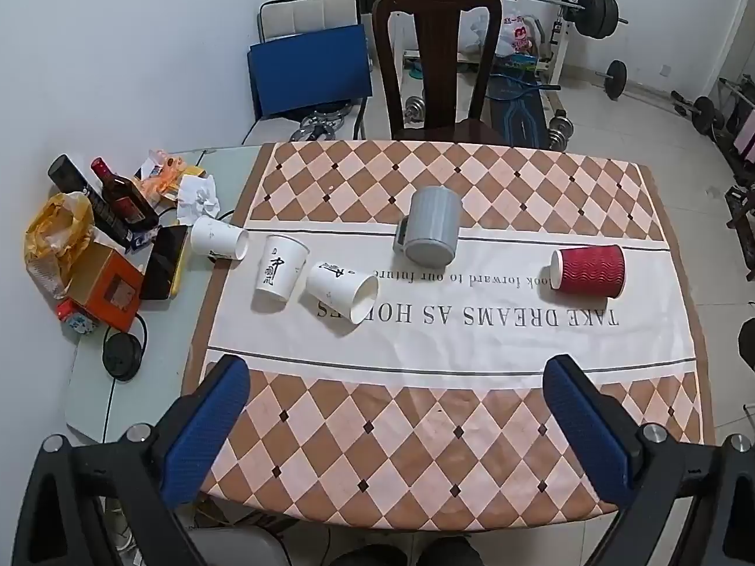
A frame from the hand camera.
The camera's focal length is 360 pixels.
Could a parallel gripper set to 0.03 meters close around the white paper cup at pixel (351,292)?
No.
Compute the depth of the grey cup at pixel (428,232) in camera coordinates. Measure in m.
Roughly 0.489 meters.
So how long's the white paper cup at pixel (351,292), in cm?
Roughly 10.4 centimeters.
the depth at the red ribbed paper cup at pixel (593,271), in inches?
Roughly 18.0 inches.
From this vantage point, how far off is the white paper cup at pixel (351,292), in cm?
Roughly 45.5 centimeters.
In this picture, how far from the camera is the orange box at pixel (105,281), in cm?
Roughly 43.4 centimeters.
